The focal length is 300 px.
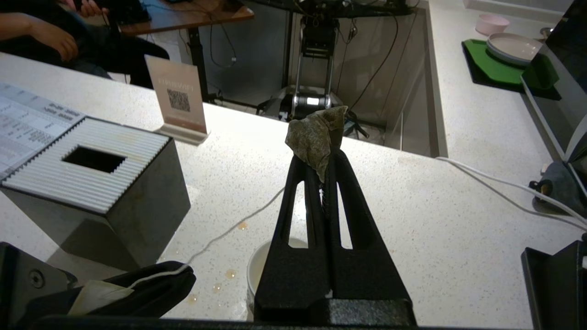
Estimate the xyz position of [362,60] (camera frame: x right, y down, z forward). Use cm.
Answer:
(35.3, -54.7, 151.9)

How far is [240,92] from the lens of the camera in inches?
71.51

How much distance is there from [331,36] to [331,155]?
1.21 m

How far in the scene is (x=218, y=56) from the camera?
5.428 ft

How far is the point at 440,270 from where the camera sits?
0.44m

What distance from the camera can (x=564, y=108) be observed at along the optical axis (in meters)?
0.60

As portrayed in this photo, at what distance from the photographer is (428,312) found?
0.40m

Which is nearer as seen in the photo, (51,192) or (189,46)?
(51,192)

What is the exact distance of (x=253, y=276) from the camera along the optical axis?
1.083 feet

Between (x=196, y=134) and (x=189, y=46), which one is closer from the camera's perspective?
(x=196, y=134)

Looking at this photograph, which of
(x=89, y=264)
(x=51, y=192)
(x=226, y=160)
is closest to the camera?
(x=51, y=192)

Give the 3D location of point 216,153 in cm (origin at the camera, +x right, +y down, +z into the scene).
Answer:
(-15.4, -2.6, 58.4)

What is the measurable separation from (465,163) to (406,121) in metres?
0.63

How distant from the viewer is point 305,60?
1444mm

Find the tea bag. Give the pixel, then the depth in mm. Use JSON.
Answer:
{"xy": [317, 137], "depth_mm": 119}

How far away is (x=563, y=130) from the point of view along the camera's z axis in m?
0.59

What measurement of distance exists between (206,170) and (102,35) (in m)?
0.95

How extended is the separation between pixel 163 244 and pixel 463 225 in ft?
1.58
